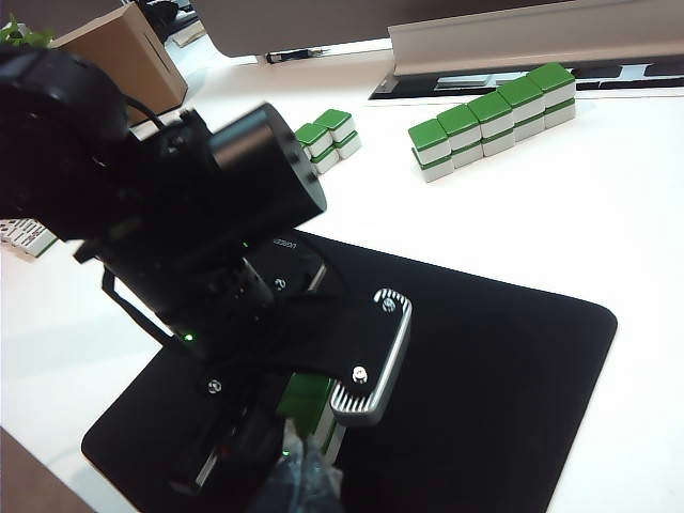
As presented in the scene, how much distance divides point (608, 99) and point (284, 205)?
1.380 feet

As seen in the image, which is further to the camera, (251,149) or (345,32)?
(345,32)

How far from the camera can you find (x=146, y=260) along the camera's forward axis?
23.6 cm

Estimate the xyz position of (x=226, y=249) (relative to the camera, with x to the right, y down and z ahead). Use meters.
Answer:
(-0.061, -0.003, 0.242)

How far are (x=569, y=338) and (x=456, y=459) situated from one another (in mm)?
114

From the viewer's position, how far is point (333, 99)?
0.727 m

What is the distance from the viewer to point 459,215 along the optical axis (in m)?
0.463

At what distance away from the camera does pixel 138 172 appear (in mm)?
218

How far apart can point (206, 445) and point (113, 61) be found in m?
0.820

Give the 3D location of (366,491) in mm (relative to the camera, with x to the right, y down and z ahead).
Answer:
(12, 153, 317)

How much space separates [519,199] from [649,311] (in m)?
0.153

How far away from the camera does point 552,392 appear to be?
12.49 inches

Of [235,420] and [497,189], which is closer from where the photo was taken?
[235,420]

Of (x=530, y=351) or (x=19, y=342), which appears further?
(x=19, y=342)

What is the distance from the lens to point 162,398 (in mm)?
435

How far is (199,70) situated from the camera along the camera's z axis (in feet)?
3.457

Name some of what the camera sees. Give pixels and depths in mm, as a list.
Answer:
- brown cardboard box (124, 55): 856 mm

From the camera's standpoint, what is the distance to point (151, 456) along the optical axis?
0.396 meters
